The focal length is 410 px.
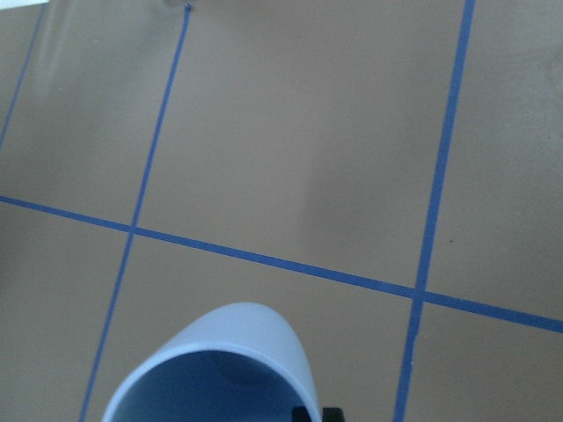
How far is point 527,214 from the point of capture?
0.369 meters

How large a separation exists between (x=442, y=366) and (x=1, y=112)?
886mm

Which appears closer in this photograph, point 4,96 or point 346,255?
point 346,255

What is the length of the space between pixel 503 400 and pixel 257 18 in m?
0.528

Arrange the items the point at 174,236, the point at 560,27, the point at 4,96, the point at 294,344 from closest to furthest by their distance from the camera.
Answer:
the point at 294,344 → the point at 560,27 → the point at 174,236 → the point at 4,96

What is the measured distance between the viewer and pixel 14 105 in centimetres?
78.2

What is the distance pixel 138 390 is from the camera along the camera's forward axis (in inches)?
6.22

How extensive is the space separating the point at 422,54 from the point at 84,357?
0.582 metres

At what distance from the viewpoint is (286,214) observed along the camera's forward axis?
476 millimetres

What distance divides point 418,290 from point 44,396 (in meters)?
0.543

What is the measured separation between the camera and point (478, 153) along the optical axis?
0.399 m

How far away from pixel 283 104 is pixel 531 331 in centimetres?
35.9

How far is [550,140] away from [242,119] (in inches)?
13.57

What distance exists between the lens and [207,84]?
57.3 cm

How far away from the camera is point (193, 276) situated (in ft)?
1.684

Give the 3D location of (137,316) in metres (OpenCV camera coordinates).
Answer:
(-0.191, 0.142, 0.538)

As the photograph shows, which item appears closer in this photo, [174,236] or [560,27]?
[560,27]

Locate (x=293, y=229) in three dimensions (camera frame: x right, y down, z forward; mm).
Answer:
(13, 23, 467)

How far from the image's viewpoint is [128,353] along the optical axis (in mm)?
531

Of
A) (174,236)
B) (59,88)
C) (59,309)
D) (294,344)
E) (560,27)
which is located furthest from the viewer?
(59,88)

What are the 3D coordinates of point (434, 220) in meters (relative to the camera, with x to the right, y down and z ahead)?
(0.151, 0.011, 0.403)

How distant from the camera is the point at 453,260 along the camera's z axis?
15.26 inches

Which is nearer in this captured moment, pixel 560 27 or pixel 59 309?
pixel 560 27
